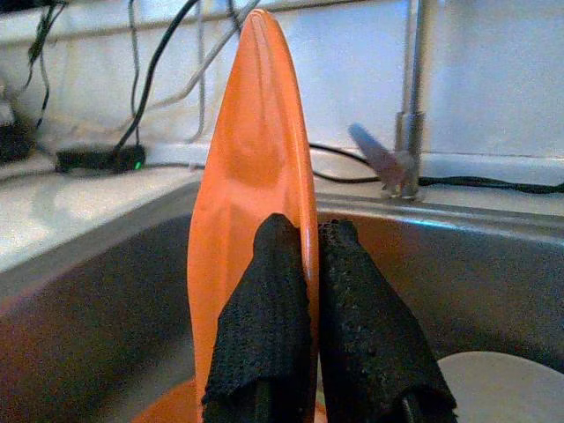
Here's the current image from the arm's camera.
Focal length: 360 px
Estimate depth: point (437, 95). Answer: Somewhere near 36.9 cm.
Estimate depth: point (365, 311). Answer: Somewhere near 6.2 cm.
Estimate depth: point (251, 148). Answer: Somewhere near 16.3 cm.
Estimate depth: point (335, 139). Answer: Somewhere near 43.7 cm.
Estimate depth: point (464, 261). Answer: Somewhere near 31.0 cm.
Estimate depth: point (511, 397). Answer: Somewhere near 28.1 cm.
